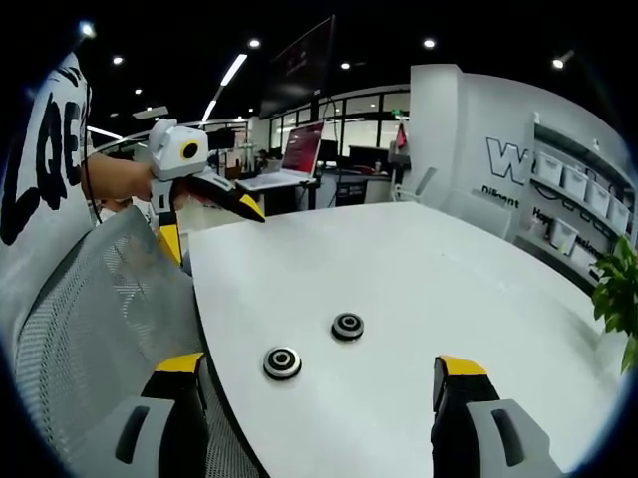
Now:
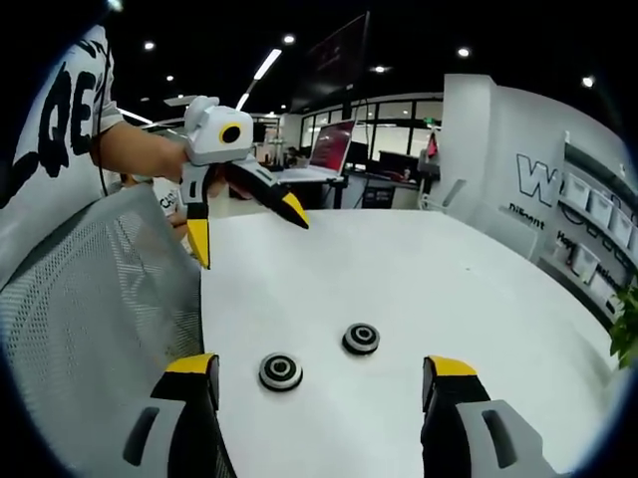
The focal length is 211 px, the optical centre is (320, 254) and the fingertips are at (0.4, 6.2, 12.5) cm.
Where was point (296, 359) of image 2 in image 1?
[294, 351]
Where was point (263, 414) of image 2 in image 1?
[271, 402]
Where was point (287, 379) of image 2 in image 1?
[288, 368]
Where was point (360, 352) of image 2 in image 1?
[347, 337]
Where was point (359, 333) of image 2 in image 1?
[345, 321]
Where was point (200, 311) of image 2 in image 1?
[199, 318]
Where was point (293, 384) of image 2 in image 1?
[294, 373]
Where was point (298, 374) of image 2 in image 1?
[297, 363]
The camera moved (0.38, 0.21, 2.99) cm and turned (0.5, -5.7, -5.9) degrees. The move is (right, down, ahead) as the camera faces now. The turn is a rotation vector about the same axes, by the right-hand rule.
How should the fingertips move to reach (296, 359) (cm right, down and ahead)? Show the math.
Match in image 1: (294, 351)
Lens distortion: too large to triangulate
Depth: about 19.6 cm
Right of the camera: about -2.5 cm
Down from the camera: about 10.8 cm
From the fingertips = (right, down, depth) - fingertips = (-2.5, 10.8, 19.6) - (0.4, 6.2, 12.5) = (-2.9, 4.6, 7.1) cm
Between the fingers? no
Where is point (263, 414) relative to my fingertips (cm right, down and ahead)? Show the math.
Match in image 1: (271, 402)
Lens distortion: too large to triangulate
Depth: about 14.9 cm
Right of the camera: about -5.3 cm
Down from the camera: about 14.8 cm
From the fingertips = (right, down, depth) - fingertips = (-5.3, 14.8, 14.9) - (0.4, 6.2, 12.5) = (-5.7, 8.6, 2.4) cm
Between the fingers? no
